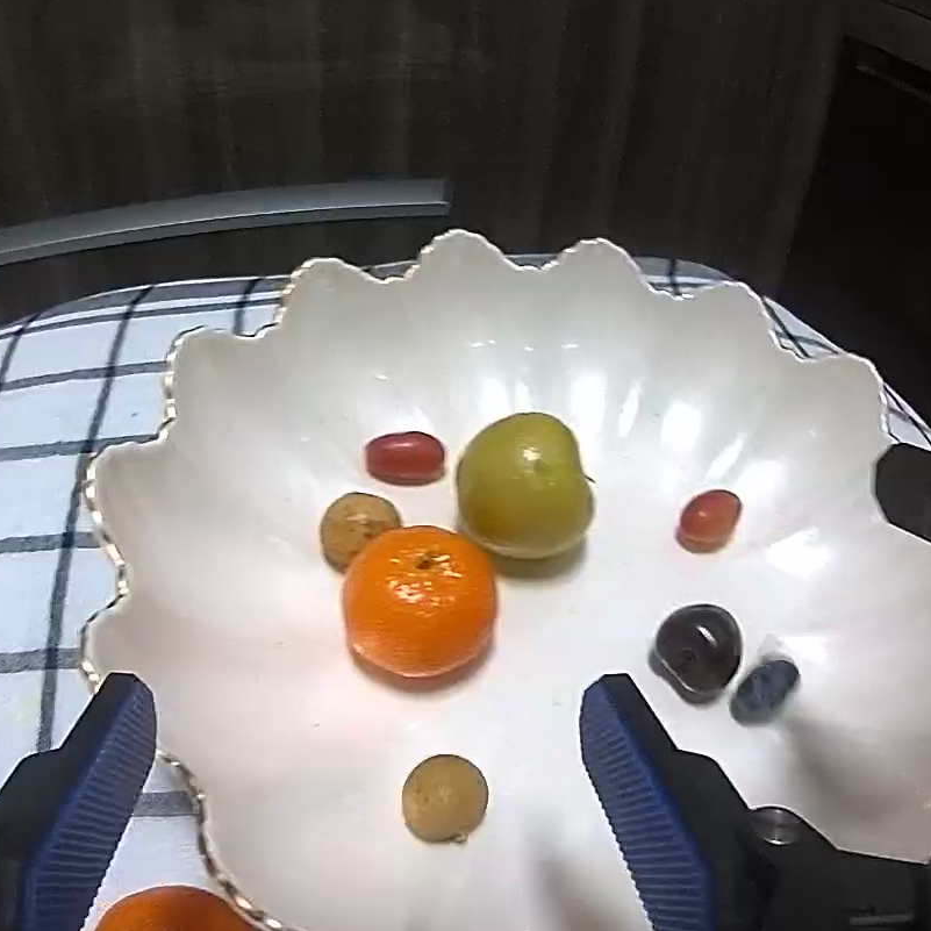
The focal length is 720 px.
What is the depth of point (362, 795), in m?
0.182
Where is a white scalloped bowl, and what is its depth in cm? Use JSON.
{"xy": [681, 396], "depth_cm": 27.5}
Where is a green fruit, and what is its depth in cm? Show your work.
Location: (527, 501)
Edge pixels: (511, 415), (535, 558)
Size in pixels = √((535 - 511)² + (558 - 415)²) = 145 px
Actual size ≈ 4.6 cm
Depth = focal length × actual size / size in pixels = 720 × 4.6 / 145 = 22.8 cm
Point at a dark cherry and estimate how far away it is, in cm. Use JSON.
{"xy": [701, 643], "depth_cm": 19.4}
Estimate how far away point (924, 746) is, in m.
0.149
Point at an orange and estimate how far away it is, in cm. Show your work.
Location: (417, 591)
Edge pixels: (342, 602), (495, 602)
Size in pixels = 495 - 342 = 153 px
Actual size ≈ 4.4 cm
Depth = focal length × actual size / size in pixels = 720 × 4.4 / 153 = 20.7 cm
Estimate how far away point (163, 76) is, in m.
0.511
